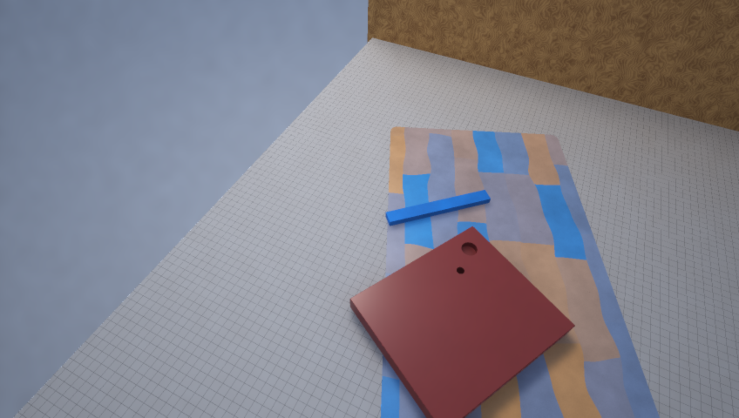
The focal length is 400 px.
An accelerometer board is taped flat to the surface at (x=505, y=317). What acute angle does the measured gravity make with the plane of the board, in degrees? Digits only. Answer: 90
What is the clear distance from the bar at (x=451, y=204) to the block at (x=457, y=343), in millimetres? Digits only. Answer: 44
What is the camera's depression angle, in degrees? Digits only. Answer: 51
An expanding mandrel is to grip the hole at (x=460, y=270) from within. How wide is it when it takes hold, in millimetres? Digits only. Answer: 9
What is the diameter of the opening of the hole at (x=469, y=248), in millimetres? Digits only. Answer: 20
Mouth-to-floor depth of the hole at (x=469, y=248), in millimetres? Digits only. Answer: 8
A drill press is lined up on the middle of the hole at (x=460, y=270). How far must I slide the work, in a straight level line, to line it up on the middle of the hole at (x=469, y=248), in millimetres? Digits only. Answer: 34
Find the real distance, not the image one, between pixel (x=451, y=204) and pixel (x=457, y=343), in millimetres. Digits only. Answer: 202
